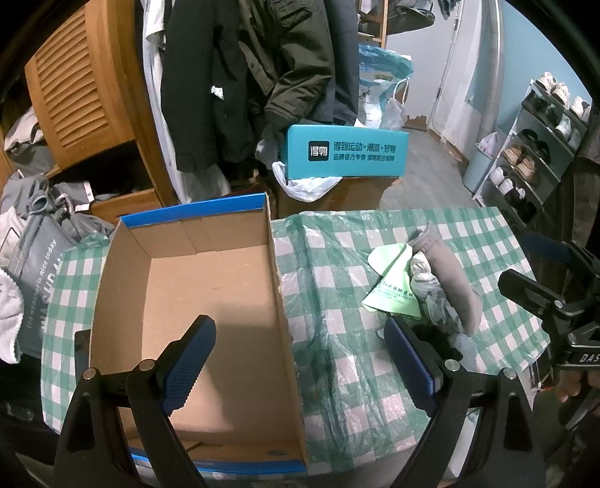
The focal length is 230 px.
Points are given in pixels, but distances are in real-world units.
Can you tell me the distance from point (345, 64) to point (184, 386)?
59.5 centimetres

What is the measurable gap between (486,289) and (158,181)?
0.968 m

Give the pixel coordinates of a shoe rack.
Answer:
(536, 142)

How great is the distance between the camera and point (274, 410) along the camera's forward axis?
0.235 meters

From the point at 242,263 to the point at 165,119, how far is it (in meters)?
0.415

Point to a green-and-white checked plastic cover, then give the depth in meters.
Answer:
[337,263], 0.353 meters

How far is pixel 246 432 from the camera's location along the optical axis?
0.705 ft

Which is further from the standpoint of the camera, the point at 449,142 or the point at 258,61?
the point at 449,142

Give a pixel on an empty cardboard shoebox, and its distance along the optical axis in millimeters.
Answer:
[210, 285], 328 millimeters

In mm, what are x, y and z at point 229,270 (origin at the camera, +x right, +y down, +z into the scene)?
(-107, 27, 343)

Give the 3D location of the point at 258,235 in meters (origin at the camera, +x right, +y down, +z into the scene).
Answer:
(-0.061, -0.027, 0.344)

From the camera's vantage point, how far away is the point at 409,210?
41.7 cm

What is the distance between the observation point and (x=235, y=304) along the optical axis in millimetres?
313

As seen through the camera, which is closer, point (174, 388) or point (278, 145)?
point (174, 388)

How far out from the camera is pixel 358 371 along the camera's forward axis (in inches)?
10.25

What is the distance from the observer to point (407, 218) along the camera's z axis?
16.20 inches

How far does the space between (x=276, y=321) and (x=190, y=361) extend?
23.1 centimetres

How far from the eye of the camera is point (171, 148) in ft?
1.696

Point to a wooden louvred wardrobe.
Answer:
(86, 94)

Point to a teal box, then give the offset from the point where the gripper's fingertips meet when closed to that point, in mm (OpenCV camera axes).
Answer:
(345,153), offset (115, -279, 391)

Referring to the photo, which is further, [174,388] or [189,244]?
[189,244]

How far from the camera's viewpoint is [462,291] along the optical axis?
28.8cm
